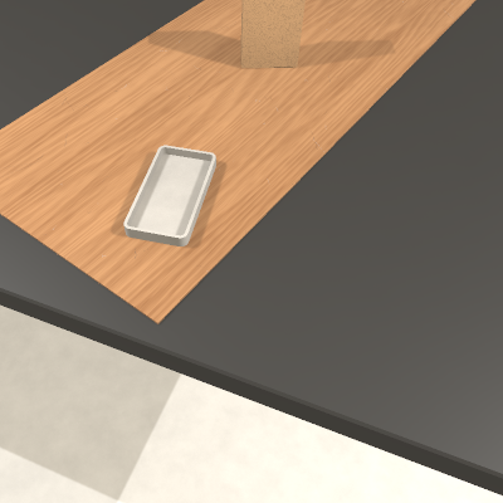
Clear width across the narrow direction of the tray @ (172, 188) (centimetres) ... 4.8 cm
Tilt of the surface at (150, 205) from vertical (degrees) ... 90°
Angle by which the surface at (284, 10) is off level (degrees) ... 90°
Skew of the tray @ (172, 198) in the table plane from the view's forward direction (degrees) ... 9°
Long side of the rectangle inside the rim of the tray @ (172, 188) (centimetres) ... 9.8 cm
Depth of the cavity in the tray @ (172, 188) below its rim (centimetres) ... 0.8 cm
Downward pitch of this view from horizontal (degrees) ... 51°
